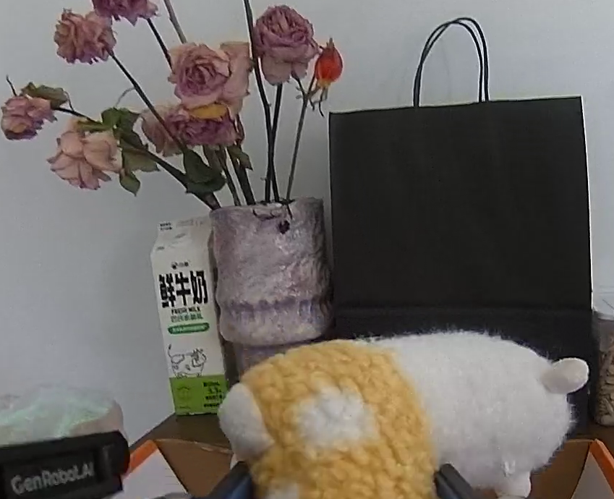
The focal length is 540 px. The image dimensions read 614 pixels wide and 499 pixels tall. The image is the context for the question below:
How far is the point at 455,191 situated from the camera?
504 millimetres

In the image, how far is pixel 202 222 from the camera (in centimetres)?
64.6

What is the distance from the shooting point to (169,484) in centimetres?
37.7

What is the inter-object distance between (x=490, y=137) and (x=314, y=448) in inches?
17.37

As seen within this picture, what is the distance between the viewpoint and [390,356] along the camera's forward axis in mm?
134

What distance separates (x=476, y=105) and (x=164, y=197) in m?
0.43

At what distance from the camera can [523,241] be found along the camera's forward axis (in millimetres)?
477

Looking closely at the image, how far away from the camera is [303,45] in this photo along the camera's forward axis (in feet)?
1.52

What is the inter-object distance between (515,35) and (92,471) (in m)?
0.61

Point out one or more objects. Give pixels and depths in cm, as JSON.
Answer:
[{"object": "box", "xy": [607, 471], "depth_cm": 26.9}, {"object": "black paper bag", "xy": [460, 216], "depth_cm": 50.3}, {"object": "milk carton", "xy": [188, 332], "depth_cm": 62.4}]

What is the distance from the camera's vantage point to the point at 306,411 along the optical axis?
0.12 m

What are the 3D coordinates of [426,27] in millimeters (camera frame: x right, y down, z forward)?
(134, -268, 590)

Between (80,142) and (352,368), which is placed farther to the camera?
(80,142)

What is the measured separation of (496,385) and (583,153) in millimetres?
383

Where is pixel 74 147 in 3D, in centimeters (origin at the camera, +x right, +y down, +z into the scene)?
(-22.8, -10.8, 49.2)

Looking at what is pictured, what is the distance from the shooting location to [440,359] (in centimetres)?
13.9

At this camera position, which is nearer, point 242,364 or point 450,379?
point 450,379

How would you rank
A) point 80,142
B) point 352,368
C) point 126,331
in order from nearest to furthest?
point 352,368 → point 80,142 → point 126,331
